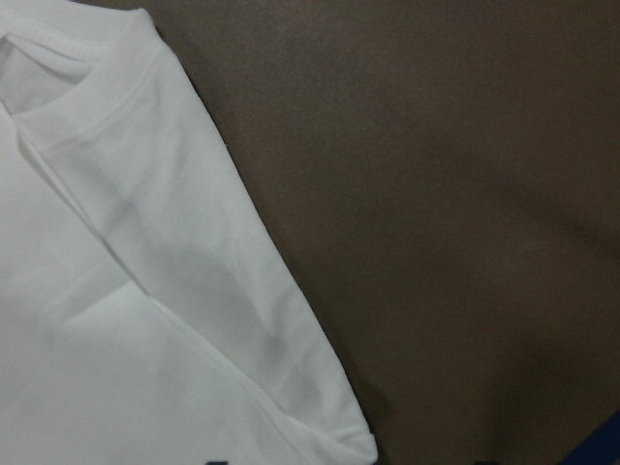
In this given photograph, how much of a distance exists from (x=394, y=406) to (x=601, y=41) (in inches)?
5.80

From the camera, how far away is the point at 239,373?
0.559ft

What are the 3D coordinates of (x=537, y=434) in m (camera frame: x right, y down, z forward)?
(0.074, 0.066, 0.146)

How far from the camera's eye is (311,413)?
0.537 ft

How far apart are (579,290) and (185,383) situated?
0.14 metres

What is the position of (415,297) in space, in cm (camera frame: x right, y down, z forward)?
(3.7, 2.4, 16.1)

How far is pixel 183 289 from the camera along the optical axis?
0.18 metres

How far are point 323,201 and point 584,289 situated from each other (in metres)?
0.10

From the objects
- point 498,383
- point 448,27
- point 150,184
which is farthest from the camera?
point 150,184

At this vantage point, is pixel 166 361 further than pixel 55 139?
No

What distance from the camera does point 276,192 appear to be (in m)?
0.18

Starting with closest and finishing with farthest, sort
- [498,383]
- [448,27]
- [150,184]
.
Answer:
1. [498,383]
2. [448,27]
3. [150,184]

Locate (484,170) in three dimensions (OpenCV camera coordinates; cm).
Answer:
(6.2, -2.2, 16.1)

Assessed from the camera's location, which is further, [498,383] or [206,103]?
[206,103]

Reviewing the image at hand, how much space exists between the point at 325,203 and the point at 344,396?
72mm

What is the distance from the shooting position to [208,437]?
170 millimetres

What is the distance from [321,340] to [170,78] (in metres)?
0.13

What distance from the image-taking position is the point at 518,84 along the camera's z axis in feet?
0.53

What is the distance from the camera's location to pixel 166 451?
174mm

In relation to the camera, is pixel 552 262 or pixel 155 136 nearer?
pixel 552 262

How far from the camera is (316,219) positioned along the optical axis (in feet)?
0.57

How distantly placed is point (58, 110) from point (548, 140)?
0.21 metres

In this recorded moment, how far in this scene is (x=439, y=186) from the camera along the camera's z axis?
164mm
